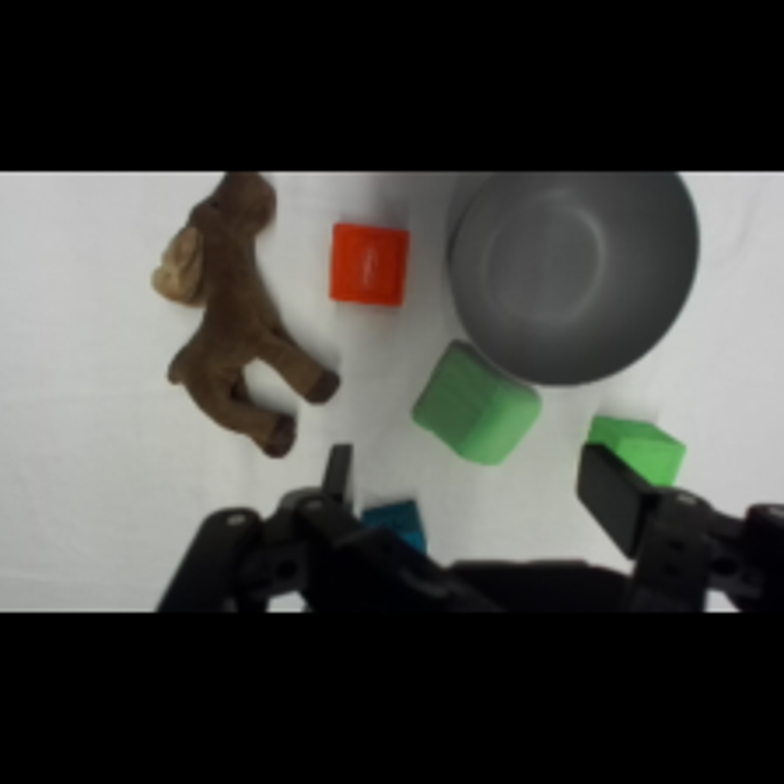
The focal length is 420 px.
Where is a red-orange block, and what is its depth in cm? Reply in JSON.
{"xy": [369, 264], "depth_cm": 31.3}
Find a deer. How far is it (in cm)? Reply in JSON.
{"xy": [239, 316], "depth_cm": 32.1}
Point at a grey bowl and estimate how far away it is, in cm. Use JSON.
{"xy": [568, 271], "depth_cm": 35.7}
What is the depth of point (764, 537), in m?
0.101
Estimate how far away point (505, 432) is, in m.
0.368
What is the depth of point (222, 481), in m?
0.421
